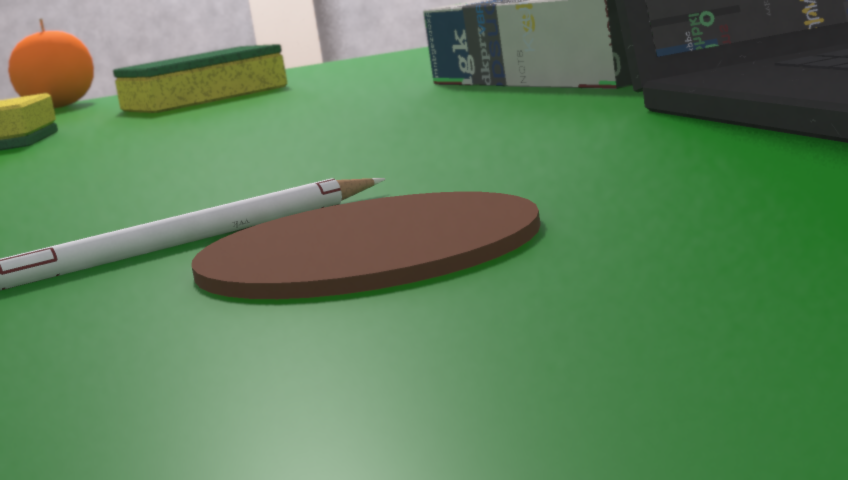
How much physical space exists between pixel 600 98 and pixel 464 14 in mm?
145

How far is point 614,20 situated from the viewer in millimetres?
576

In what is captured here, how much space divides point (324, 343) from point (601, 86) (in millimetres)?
363

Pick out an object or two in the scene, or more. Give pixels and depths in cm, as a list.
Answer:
- coaster [366,245]: 31.9 cm

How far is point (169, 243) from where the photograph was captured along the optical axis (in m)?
0.372

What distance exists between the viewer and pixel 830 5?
1.704ft

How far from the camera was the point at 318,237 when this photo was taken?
13.30 inches

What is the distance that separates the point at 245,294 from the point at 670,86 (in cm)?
23.4

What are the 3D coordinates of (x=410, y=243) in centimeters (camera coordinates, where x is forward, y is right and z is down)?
(31.4, -0.3, 0.1)

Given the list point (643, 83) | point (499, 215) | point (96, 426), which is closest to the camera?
point (96, 426)

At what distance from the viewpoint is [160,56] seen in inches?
175.23

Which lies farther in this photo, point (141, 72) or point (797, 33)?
point (141, 72)

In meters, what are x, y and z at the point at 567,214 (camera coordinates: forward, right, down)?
(0.339, 0.039, -0.007)

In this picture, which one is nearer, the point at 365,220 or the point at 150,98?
the point at 365,220

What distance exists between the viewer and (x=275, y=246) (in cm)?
33.5

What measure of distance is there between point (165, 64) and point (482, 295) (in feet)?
1.916

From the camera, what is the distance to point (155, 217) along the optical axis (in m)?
0.430

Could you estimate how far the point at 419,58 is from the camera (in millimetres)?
926
